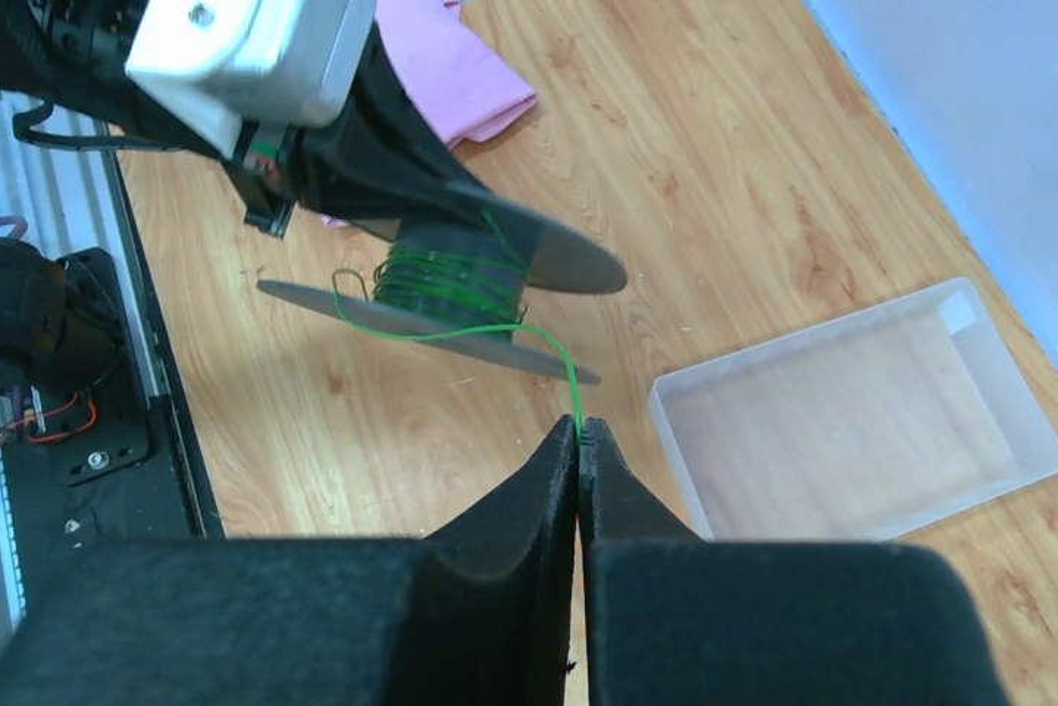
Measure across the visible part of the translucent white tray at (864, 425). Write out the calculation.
Actual size ≈ 30.0 cm
Edges: (680, 489), (1021, 376)
Size in pixels = √((1021 - 680)² + (489 - 376)²) = 359 px
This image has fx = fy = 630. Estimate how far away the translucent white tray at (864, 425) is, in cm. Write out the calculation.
Distance = focal length · actual size / size in pixels = 630 · 30.0 / 359 = 52.6 cm
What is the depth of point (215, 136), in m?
0.186
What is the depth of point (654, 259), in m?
0.585
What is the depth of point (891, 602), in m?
0.032
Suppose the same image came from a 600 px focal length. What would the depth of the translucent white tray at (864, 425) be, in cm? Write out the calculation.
Distance = focal length · actual size / size in pixels = 600 · 30.0 / 359 = 50.1 cm
